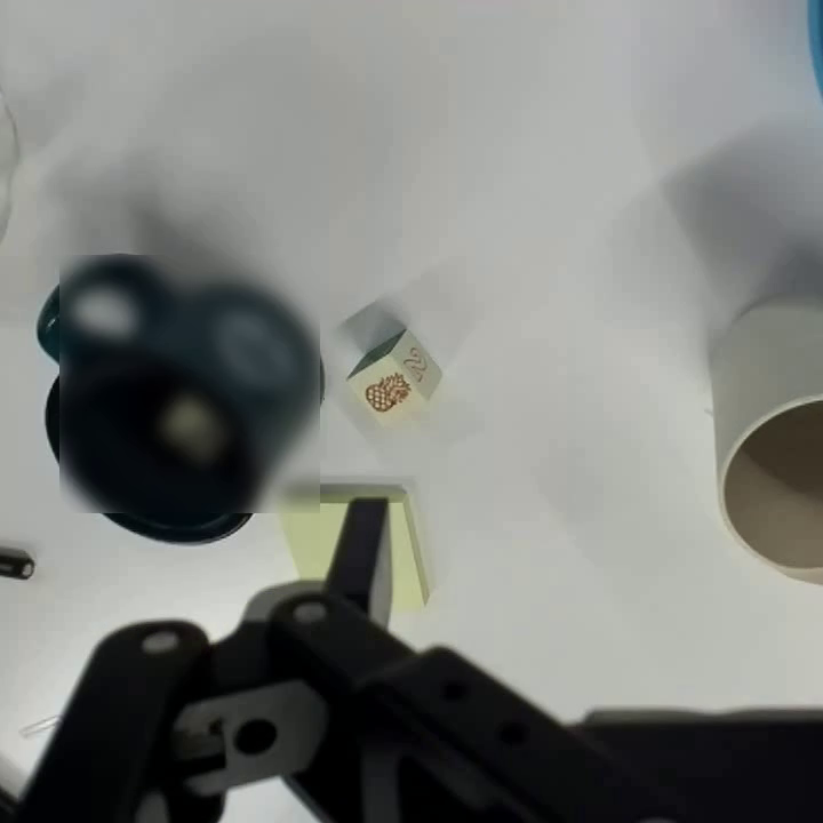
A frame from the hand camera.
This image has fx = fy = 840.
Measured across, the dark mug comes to 0.122 metres.
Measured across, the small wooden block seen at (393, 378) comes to 0.040 metres.
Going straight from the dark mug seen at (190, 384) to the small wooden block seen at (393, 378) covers 0.094 metres.
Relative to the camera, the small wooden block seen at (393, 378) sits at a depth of 0.398 metres.
